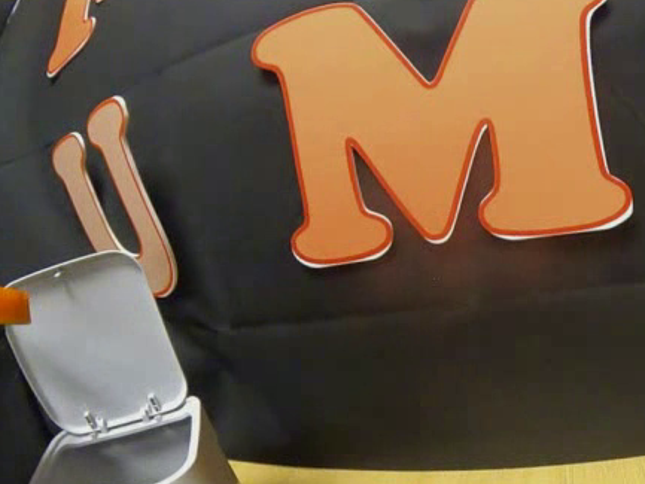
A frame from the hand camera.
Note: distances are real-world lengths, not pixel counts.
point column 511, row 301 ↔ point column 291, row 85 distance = 381 mm.
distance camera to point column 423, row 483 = 627 mm.
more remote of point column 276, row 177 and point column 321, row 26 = Point column 276, row 177.
